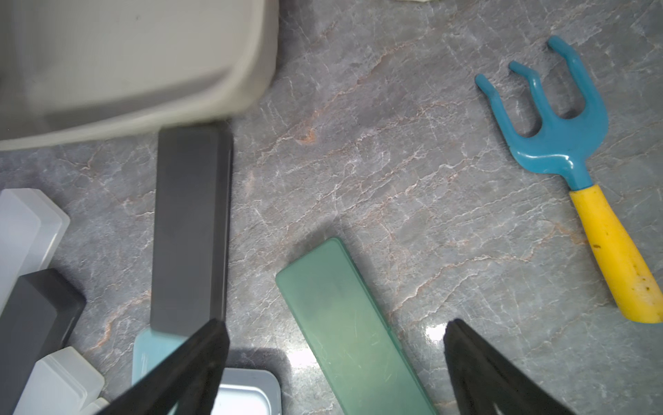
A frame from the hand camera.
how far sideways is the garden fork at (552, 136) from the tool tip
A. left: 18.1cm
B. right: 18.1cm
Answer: B
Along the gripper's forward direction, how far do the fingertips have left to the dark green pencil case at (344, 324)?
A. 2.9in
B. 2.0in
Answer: A
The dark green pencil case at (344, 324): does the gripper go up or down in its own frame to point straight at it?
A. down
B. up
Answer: A
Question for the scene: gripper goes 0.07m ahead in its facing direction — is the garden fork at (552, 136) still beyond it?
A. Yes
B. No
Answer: A
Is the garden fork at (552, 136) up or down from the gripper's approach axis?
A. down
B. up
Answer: B
